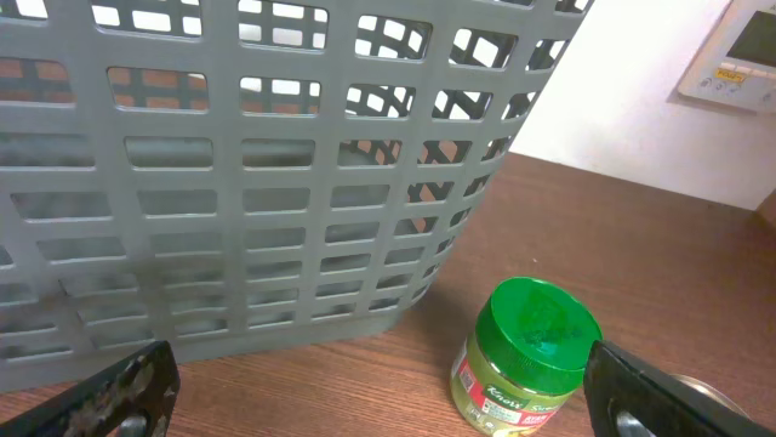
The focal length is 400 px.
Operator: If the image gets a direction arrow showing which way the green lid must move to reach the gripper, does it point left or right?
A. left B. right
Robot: A
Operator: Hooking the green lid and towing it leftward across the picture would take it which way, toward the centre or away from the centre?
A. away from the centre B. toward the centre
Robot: B
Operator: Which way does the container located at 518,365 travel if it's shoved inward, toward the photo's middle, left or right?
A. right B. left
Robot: B
